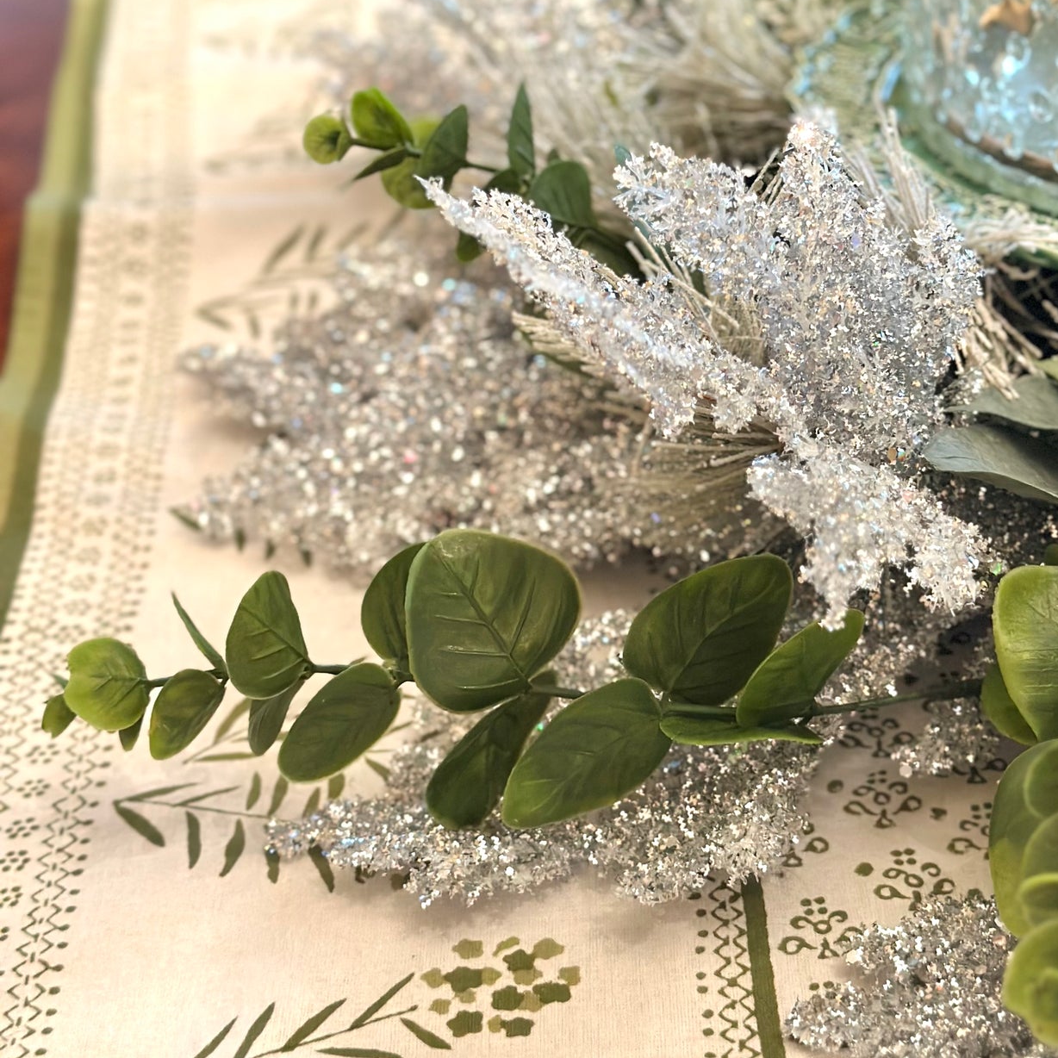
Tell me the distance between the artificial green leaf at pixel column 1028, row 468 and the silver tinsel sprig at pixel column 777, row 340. Approximately 0.068 m.
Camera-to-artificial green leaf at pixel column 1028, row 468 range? Approximately 0.589 m.
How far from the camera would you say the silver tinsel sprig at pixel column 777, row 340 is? Approximately 0.580 m.
